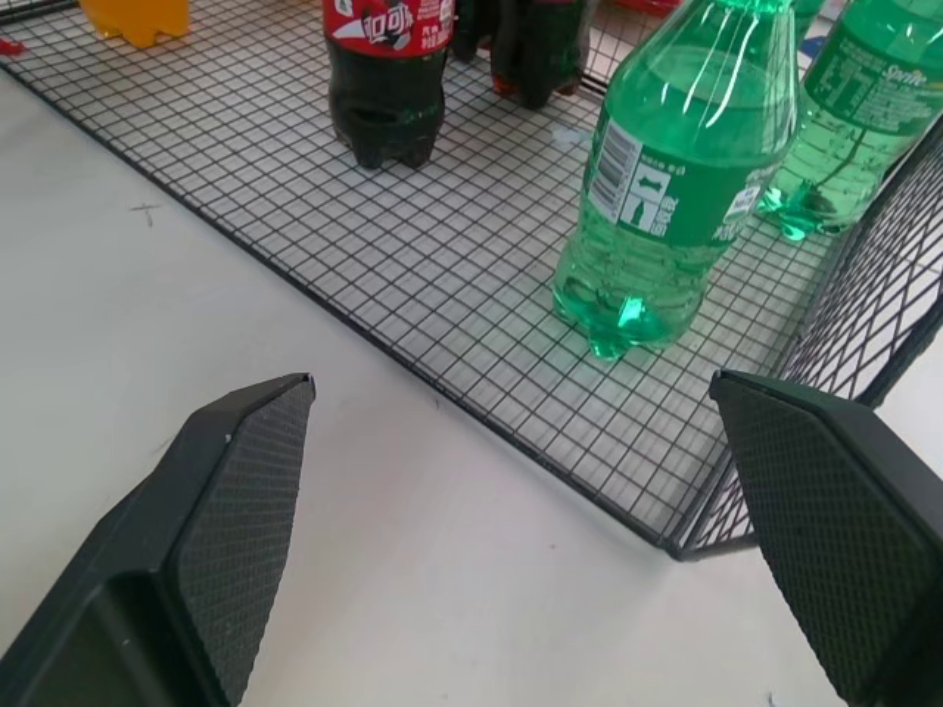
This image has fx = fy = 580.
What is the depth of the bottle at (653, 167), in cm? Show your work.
Actual span ~ 5.7 cm
Edges: (591, 149), (757, 197)
Span in the image = sqrt((757 - 591)**2 + (197 - 149)**2) = 173 px
Distance from the camera = focal length * actual span / span in the image = 580 * 5.7 / 173 = 19.1 cm
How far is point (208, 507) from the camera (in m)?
0.06
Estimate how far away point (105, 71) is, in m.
0.34
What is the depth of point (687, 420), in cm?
24.1
